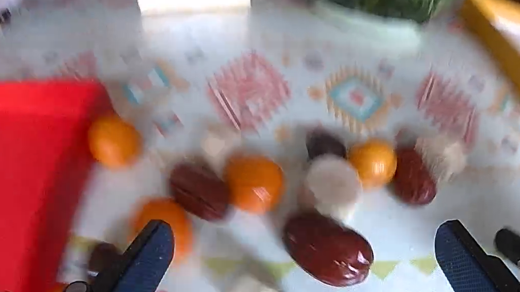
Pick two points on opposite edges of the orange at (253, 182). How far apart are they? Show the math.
True size: about 3.3 cm
Edges: (253, 155), (253, 213)
Apparent size = 213 - 155 = 58 px
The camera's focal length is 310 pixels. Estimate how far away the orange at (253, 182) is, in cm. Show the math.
Distance = focal length * true size / apparent size = 310 * 3.3 / 58 = 17.6 cm
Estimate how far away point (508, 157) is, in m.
0.242
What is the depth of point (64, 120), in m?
0.204
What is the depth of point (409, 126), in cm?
25.2
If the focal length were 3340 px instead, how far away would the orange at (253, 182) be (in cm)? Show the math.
Distance = focal length * true size / apparent size = 3340 * 3.3 / 58 = 190.0 cm
